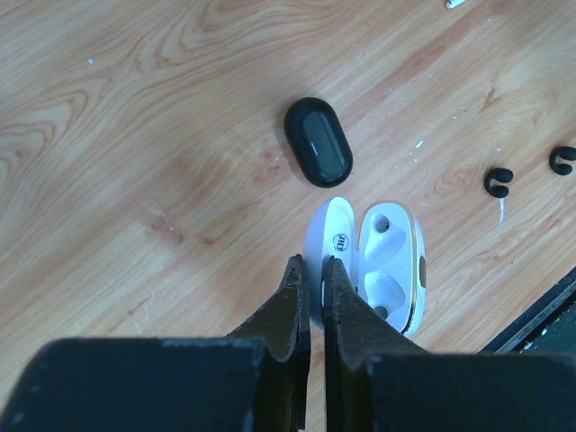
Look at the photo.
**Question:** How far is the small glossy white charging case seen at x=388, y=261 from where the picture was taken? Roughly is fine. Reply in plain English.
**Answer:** The small glossy white charging case seen at x=388, y=261 sits about 15 cm away.

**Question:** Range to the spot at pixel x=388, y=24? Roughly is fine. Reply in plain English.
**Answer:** Close to 29 cm.

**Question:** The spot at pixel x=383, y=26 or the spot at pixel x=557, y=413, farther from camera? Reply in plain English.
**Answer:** It's the spot at pixel x=383, y=26.

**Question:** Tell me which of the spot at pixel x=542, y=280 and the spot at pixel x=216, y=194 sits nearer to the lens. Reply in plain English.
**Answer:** The nearer one is the spot at pixel x=216, y=194.

